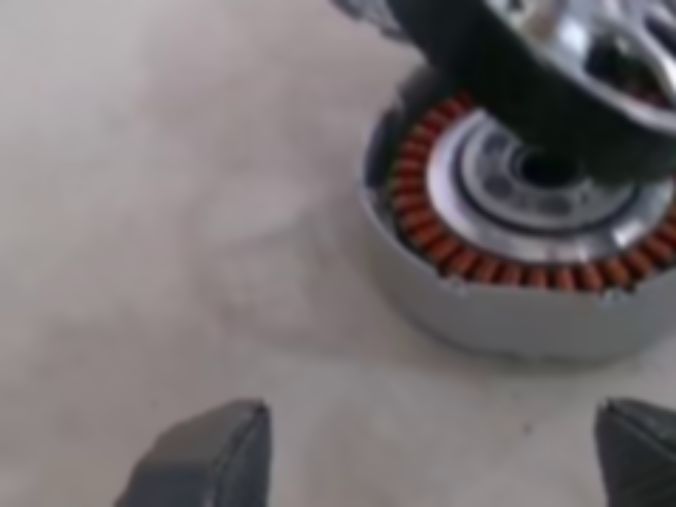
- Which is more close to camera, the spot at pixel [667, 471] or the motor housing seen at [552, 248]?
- The spot at pixel [667, 471].
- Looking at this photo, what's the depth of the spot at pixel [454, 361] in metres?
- Approx. 0.228 meters.
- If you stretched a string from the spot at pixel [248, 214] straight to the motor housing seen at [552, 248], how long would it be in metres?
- Approx. 0.086 meters.
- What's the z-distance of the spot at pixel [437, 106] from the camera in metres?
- Approx. 0.256 meters.
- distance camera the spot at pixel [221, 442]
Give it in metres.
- Approx. 0.087 meters.
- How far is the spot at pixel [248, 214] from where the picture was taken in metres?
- Approx. 0.267 meters.
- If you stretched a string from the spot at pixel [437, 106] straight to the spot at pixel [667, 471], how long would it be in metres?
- Approx. 0.181 meters.
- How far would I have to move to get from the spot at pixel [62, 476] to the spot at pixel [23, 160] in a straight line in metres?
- Approx. 0.110 meters.
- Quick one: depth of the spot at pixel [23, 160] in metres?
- Approx. 0.293 meters.
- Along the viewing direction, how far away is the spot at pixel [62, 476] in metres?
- Approx. 0.223 meters.
